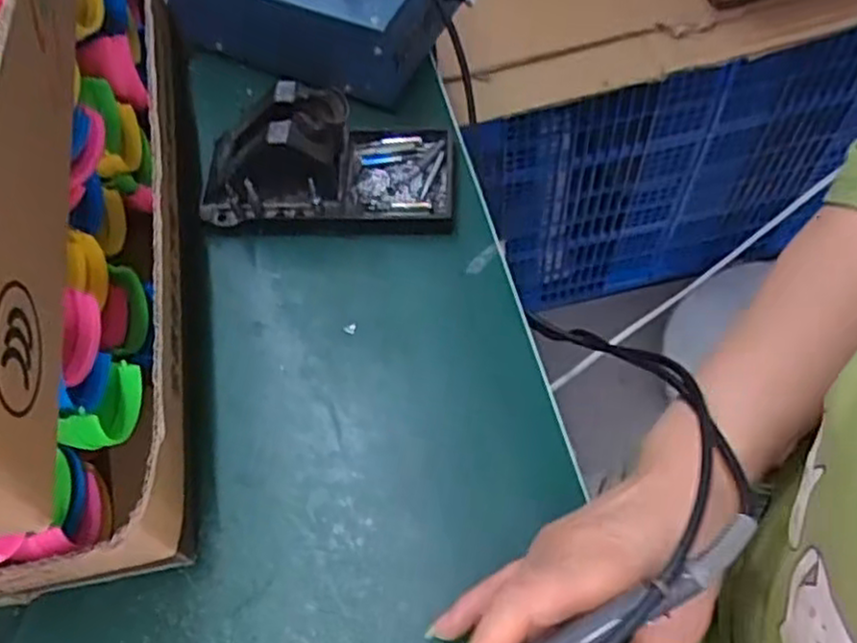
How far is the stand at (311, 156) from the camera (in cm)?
44.3
